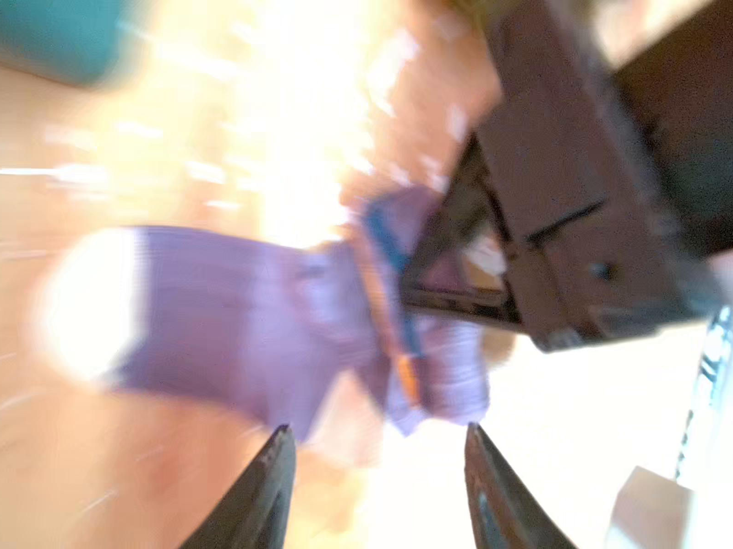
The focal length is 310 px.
[INFO] estimated 3D distance, point (316, 153) to point (211, 280): 9 centimeters.
[INFO] depth reading for point (129, 271): 18 centimeters.
[INFO] point (316, 153) z-depth: 17 centimeters.
[INFO] camera proximity point (149, 478) vs point (370, 320): Point (370, 320).
[INFO] depth to point (328, 357): 17 centimeters.
